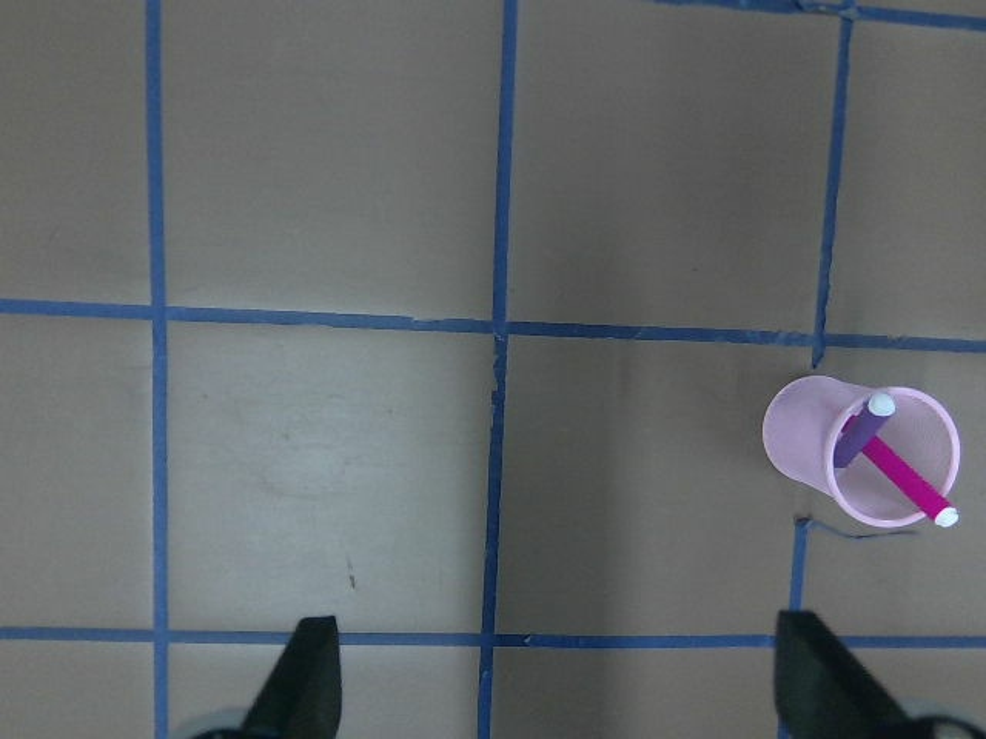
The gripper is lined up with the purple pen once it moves 21.8 cm to the right and 0.5 cm up.
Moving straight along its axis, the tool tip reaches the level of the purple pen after 27.6 cm.
